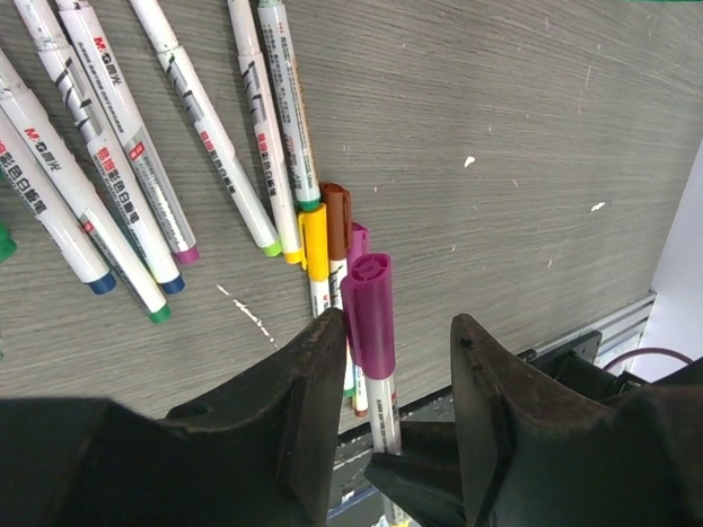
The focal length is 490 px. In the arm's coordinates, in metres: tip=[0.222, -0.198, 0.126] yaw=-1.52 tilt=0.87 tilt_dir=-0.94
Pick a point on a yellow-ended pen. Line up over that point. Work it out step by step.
Yellow-ended pen: pixel (313, 219)
Where the gripper would land: (224, 224)
Gap right in the image ≈ 0.041 m
Gap up in the image ≈ -0.005 m
Image right, in the arm's axes = (cos(yaw), sin(yaw)) = (cos(-1.52), sin(-1.52)) = (0.051, -0.999)
Image up, in the arm's axes = (-sin(yaw), cos(yaw)) = (0.999, 0.051)
Move = gap right × image right + gap up × image up = 0.041 × (0.051, -0.999) + (-0.005) × (0.999, 0.051) = (-0.003, -0.041) m
New position = tip + move = (0.222, -0.198) + (-0.003, -0.041) = (0.219, -0.239) m
Distance to move = √((-0.003)² + (-0.041)²) = 0.041 m
Lined up already (within 0.02 m)? 0.041 ≥ 0.02, so no
